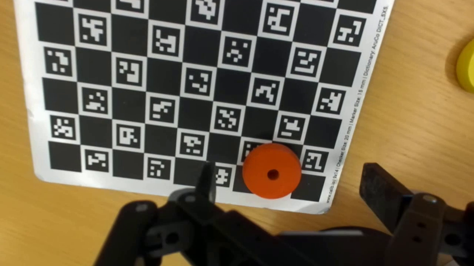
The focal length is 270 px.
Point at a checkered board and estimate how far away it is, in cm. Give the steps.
Location: (193, 110)
Endpoints: (27, 106), (359, 106)
Size in pixels = 359 - 27 = 332 px
Real size ≈ 20.0 cm
Depth = focal length * real size / size in pixels = 270 * 20.0 / 332 = 16.3 cm
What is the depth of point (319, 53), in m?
0.153
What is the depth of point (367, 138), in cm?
17.7
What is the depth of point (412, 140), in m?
0.175
